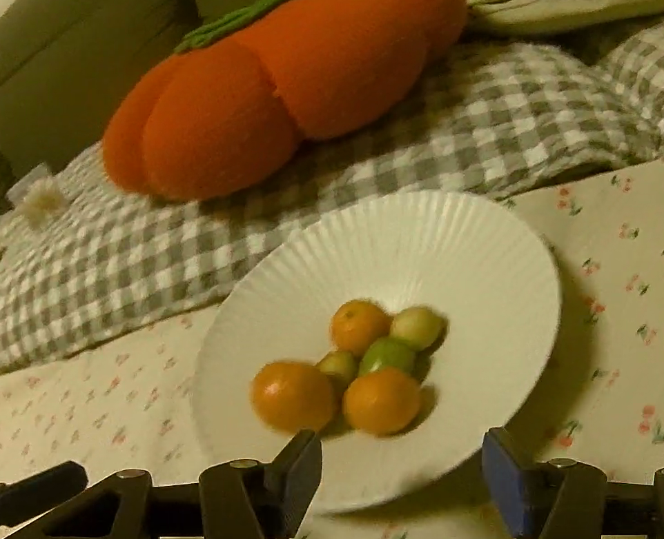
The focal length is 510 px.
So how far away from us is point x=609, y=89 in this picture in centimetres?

36.9 cm

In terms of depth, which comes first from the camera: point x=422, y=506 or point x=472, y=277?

point x=422, y=506

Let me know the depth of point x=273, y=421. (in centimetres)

24.7 cm

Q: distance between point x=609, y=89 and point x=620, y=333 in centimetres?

24.6 cm

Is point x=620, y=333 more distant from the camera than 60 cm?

no

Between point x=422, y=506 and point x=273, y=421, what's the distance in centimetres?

8.4 cm

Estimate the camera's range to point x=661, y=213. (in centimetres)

26.4 cm

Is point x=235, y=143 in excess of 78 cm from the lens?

no

